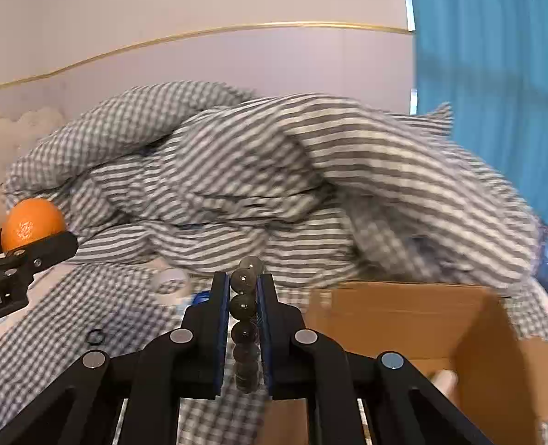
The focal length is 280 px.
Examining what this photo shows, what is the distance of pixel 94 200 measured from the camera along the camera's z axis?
0.56m

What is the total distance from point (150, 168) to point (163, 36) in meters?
0.99

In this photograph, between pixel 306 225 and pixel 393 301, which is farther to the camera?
pixel 306 225

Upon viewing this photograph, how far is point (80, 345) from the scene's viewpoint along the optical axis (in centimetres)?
38.8

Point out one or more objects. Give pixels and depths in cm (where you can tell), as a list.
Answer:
- box [487, 340]
- orange [32, 223]: 13.4 cm

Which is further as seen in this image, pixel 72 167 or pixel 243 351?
pixel 72 167

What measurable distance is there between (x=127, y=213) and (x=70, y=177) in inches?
6.47

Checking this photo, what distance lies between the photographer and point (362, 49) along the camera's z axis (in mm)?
1051

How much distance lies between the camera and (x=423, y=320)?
1.067 feet

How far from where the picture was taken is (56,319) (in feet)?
1.41

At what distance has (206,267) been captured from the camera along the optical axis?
0.55 metres

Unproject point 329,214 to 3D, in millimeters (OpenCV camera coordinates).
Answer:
(98, -13, 499)

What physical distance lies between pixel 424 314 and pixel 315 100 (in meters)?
0.33

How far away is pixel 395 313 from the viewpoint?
0.33 metres

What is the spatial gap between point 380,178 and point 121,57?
1477 mm

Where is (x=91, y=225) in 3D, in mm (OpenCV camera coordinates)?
(-427, 12, 573)

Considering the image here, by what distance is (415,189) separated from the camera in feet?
1.03

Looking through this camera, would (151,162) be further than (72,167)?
Yes
